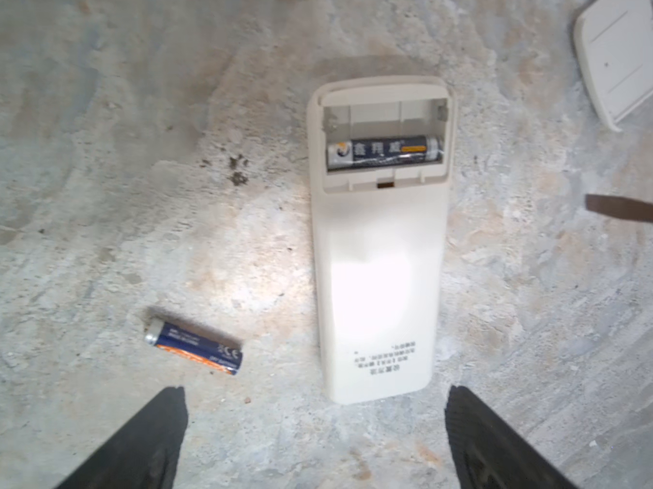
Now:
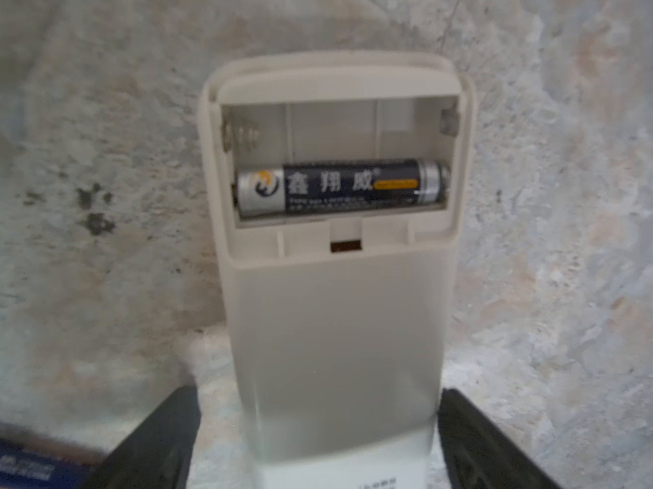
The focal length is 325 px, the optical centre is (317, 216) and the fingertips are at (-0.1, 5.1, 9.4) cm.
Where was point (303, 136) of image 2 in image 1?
[359, 123]
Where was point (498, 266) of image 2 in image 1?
[478, 207]
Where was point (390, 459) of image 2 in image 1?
[411, 328]
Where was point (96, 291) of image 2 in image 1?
[232, 221]
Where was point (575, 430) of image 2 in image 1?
[540, 333]
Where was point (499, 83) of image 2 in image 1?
[472, 90]
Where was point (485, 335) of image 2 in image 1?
[471, 256]
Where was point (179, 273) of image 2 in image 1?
[281, 210]
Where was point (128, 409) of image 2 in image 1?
[242, 303]
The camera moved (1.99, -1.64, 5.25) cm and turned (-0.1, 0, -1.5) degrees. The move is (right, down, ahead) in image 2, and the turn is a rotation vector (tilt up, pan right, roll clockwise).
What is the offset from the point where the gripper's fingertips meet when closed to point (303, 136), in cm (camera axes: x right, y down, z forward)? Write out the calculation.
Same point in image 1: (359, 123)
Lens distortion: small
Without the rotation = (359, 123) rotated by (0.1, 0, 1.5) degrees = (361, 124)
Disparity in x = 361 − 303 = 58 px
Pixels from centre = 361 − 317 = 44 px
Depth = (focal length × move right − pixels from centre × move ahead) / disparity = (325 × 1.99 − 44 × 5.25) / 58 = (646.75 − 231) / 58 = 415.75 / 58 = 7.2 cm
Right of the camera = (x − centre x) × depth / focal length = (303 − 317) × 7.2 / 325 = -0.3 cm
Down from the camera = (y − centre y) × depth / focal length = (136 − 216) × 7.2 / 325 = -1.8 cm
Offset = (right, down, depth) − fingertips = (-0.3, -1.8, 7.2) − (-0.1, 5.1, 9.4) = (-0.2, -6.9, -2.2) cm
Between the fingers? no
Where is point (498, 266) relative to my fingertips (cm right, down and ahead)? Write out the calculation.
Same point in image 1: (478, 207)
Lens distortion: small
Without the rotation = (478, 207) rotated by (0.1, 0, 1.5) degrees = (478, 211)
Disparity in y = 211 − 266 = -55 px
Pixels from centre = 211 − 216 = -5 px
Depth = (focal length × move down − pixels from centre × move ahead) / disparity = (325 × (-1.64) − (-5) × 5.25) / (-55) = (-533 − (-26.25)) / (-55) = -506.75 / (-55) = 9.2 cm
Right of the camera = (x − centre x) × depth / focal length = (498 − 317) × 9.2 / 325 = 5.1 cm
Down from the camera = (y − centre y) × depth / focal length = (266 − 216) × 9.2 / 325 = 1.4 cm
Offset = (right, down, depth) − fingertips = (5.1, 1.4, 9.2) − (-0.1, 5.1, 9.4) = (5.2, -3.7, -0.2) cm
Between the fingers? no
